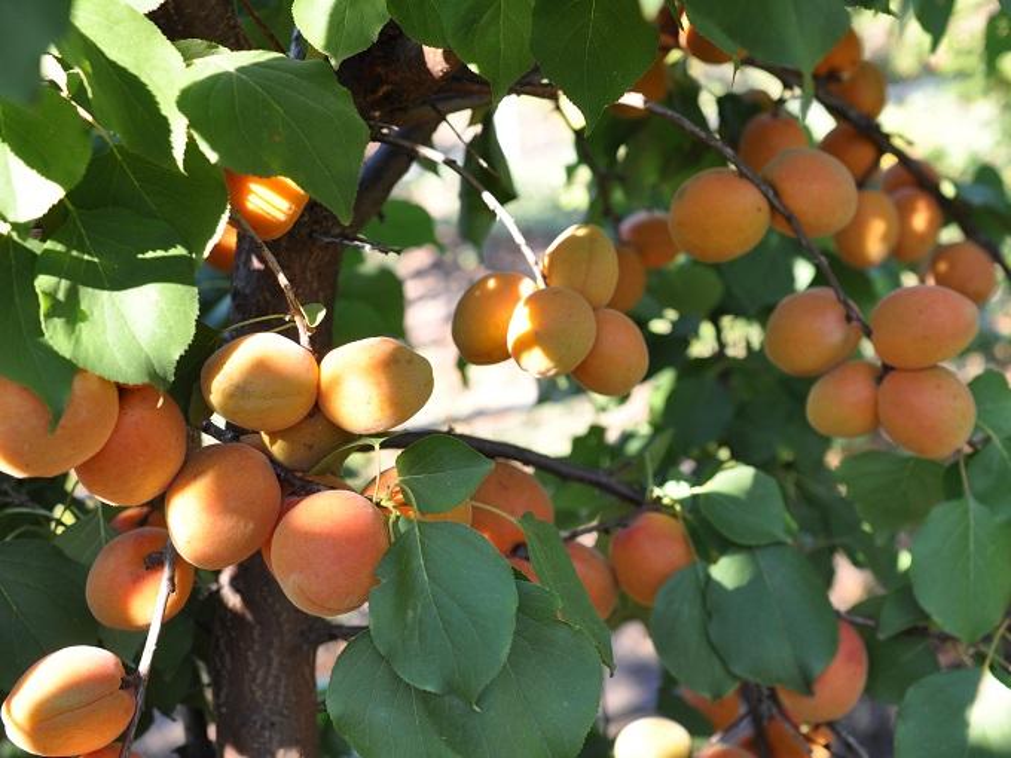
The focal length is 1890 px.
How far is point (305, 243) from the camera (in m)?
0.87
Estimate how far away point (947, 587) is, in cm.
92.1
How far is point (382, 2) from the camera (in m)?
0.72
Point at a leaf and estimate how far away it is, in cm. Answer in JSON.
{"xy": [278, 122], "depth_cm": 68.5}
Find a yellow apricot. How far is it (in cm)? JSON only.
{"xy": [260, 382], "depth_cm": 70.1}
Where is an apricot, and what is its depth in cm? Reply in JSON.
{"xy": [222, 506], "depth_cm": 70.2}
